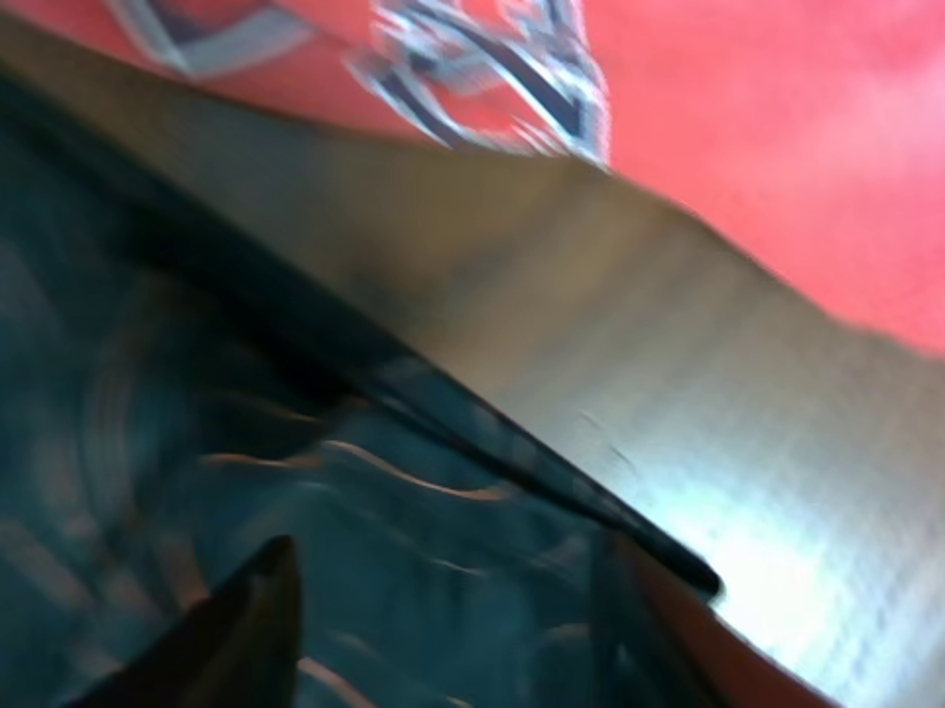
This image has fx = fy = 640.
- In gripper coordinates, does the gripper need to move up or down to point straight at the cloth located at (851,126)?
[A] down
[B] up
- B
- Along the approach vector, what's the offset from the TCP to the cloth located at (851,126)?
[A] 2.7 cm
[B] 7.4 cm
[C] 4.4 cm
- B
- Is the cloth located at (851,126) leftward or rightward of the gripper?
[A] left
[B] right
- B
